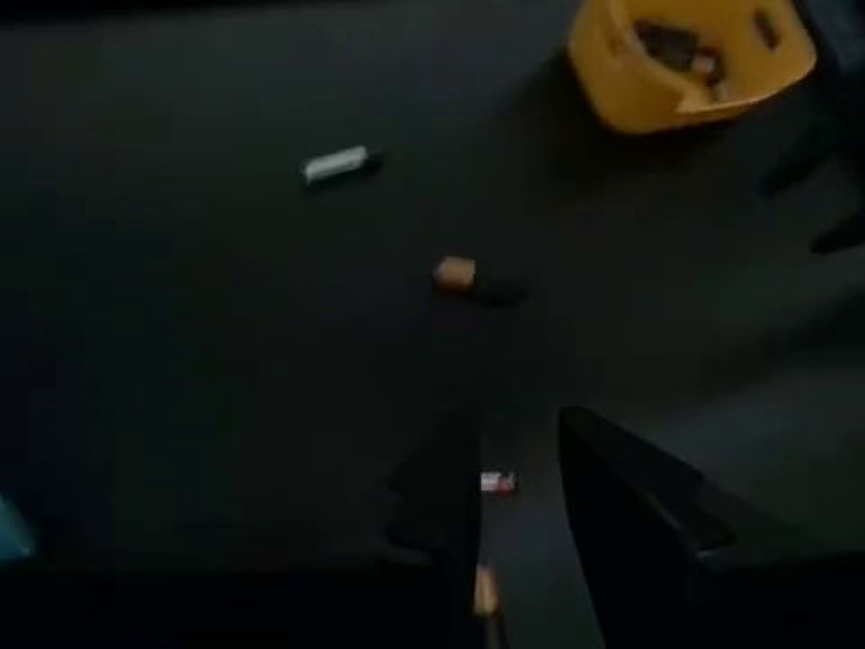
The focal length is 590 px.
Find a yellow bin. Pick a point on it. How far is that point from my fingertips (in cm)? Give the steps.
Where the fingertips would meet: pixel (519, 431), depth ≈ 11.0 cm
Yellow bin: pixel (647, 100), depth ≈ 35.0 cm
Forward = object depth − fingertip depth = 35.0 − 11.0 = 24.0 cm
Right of the fingertips ≈ 10.0 cm
Down from the fingertips ≈ -15.8 cm
Straight-line distance = √(forward² + right² + down²) = √(24.0² + 10.0² + (-15.8)²) = 30.4 cm
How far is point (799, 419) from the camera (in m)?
0.363
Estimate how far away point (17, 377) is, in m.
0.230
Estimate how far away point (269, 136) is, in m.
0.300
